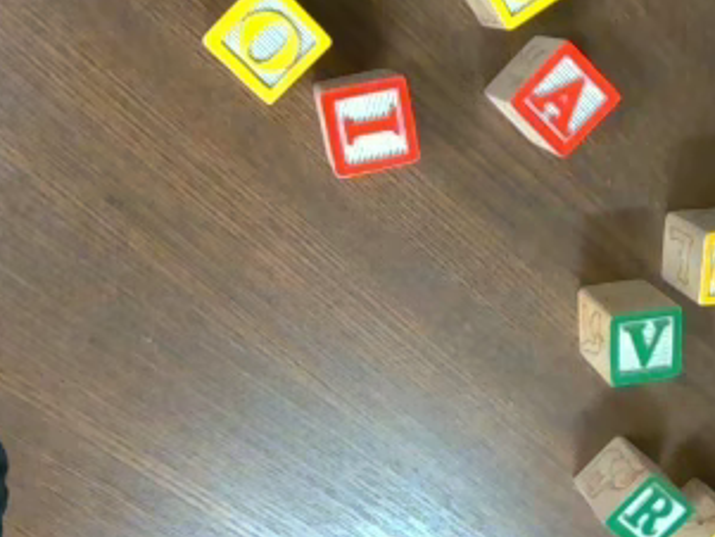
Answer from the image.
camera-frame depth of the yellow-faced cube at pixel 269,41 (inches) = 9.8
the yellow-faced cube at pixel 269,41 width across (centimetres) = 3.0
